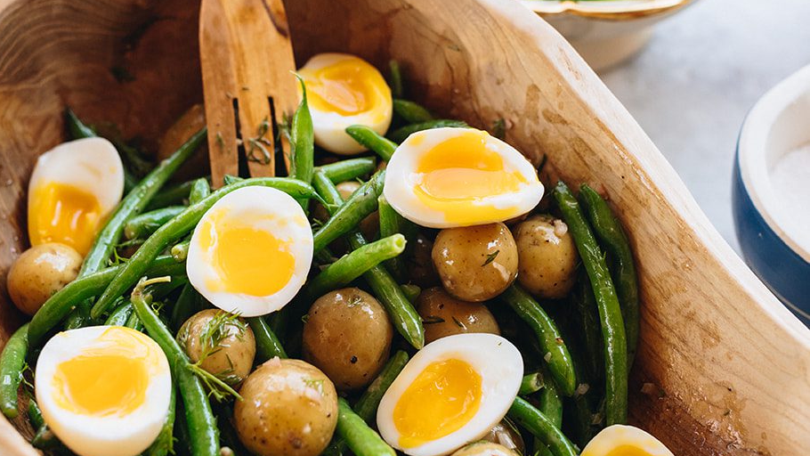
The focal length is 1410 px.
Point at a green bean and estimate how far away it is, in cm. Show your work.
Location: (603, 304)
Edge pixels: (561, 181), (627, 418)
Size in the image = sqrt((627 - 561)**2 + (418 - 181)**2) = 246 px
Real size ~ 8.4 cm
Depth = focal length * real size / size in the image = 1410 * 8.4 / 246 = 48.1 cm
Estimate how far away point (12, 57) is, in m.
0.537
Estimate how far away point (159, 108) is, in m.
0.606
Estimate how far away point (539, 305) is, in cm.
50.7
